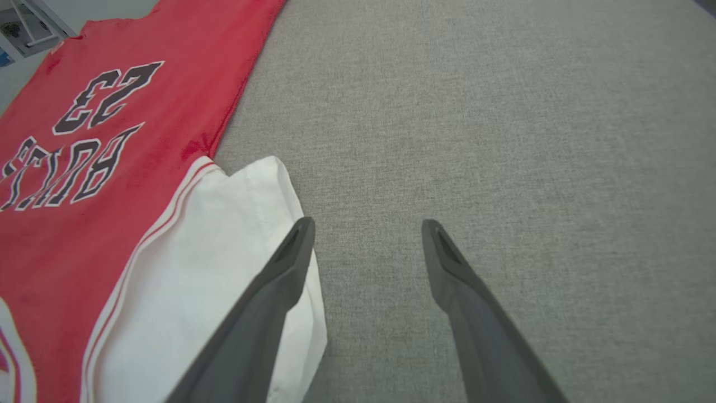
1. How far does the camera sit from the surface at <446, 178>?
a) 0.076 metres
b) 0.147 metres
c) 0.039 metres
b)
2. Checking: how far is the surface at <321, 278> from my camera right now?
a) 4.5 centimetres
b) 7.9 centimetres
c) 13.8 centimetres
c)
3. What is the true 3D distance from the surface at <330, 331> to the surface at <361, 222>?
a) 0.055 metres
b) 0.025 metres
a)
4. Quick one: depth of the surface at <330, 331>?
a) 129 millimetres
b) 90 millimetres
a)
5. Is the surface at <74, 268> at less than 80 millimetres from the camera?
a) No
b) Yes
a)
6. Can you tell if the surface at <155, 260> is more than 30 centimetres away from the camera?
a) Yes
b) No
b)
